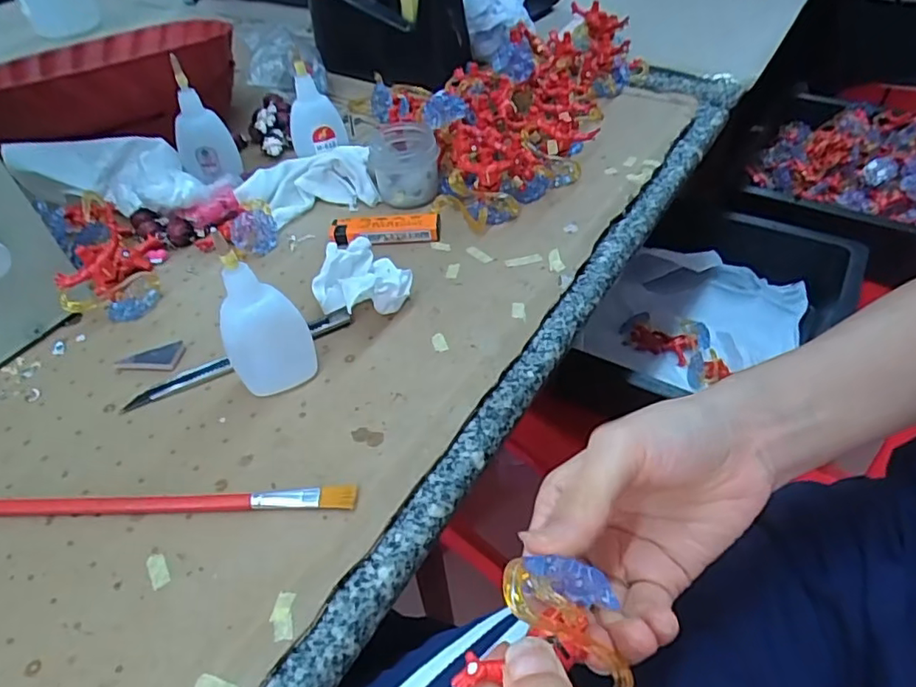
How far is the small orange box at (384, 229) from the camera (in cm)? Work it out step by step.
Endpoints: (329, 231), (439, 226)
True span: about 8.0 cm
Span in pixels = sqrt((439 - 329)^2 + (231 - 226)^2) = 110 px
Focal length: about 590 px
Distance from the camera = focal length * true span / span in pixels = 590 * 8.0 / 110 = 42.9 cm
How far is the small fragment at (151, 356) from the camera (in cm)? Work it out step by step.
Endpoints: (116, 368), (185, 347)
True span: about 4.4 cm
Span in pixels = sqrt((185 - 116)^2 + (368 - 347)^2) = 72 px
Distance from the camera = focal length * true span / span in pixels = 590 * 4.4 / 72 = 36.1 cm
